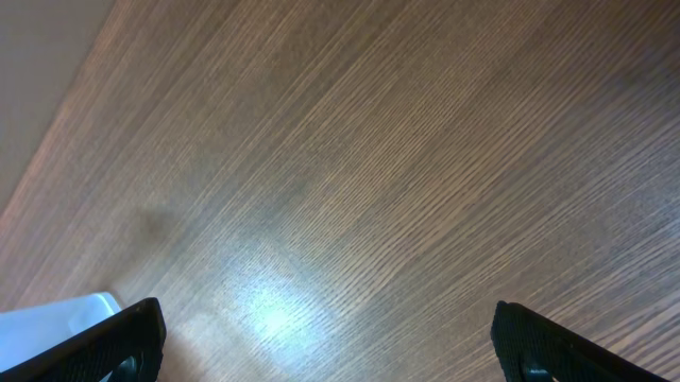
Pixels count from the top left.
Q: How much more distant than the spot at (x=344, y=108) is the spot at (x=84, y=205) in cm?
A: Measured from the camera, the spot at (x=84, y=205) sits behind the spot at (x=344, y=108) by 10.8 cm.
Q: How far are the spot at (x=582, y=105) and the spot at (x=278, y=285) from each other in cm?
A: The spot at (x=278, y=285) lies at a distance from the spot at (x=582, y=105) of about 25.8 cm.
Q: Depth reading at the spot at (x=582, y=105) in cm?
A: The estimated depth of the spot at (x=582, y=105) from the camera is 21.5 cm.
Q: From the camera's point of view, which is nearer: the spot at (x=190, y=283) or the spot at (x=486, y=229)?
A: From the camera's viewpoint, the closer of the spot at (x=190, y=283) and the spot at (x=486, y=229) is the spot at (x=486, y=229).
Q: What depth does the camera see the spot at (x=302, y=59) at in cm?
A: From the look of it, the spot at (x=302, y=59) is 28.0 cm from the camera.
